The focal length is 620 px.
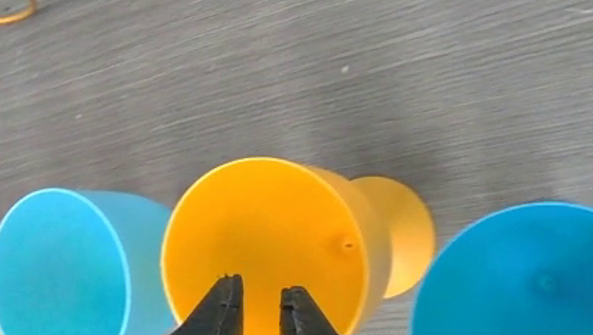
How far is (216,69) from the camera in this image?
0.424 meters

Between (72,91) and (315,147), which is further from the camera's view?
(72,91)

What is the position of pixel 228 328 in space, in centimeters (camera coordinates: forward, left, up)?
(10.7, 1.2, -2.8)

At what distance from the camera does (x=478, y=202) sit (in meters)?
0.361

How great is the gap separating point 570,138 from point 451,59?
0.259ft

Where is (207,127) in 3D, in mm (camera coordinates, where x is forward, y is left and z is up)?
(426, 61, 27)

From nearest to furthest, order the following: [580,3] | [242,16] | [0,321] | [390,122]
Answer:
[0,321] < [580,3] < [390,122] < [242,16]

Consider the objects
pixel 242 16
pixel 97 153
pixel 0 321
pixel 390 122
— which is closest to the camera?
pixel 0 321

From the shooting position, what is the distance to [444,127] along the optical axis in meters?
0.368

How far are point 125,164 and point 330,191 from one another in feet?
0.852

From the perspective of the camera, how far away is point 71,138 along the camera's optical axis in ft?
1.543

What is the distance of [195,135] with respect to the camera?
16.93 inches

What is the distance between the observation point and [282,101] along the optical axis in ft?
1.332

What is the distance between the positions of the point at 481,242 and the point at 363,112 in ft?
0.596

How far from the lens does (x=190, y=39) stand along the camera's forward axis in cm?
43.2

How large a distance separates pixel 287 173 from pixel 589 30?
20.4 centimetres

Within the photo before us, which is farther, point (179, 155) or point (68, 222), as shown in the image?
point (179, 155)

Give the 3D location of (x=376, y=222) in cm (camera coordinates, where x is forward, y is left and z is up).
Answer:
(25.1, -3.2, -2.2)

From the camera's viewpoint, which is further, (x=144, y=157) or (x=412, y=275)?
(x=144, y=157)

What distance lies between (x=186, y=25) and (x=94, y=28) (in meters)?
0.080

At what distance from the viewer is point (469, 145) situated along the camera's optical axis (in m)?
0.363

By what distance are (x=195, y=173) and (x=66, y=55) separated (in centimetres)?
14.3

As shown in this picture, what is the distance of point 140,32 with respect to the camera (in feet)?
1.469
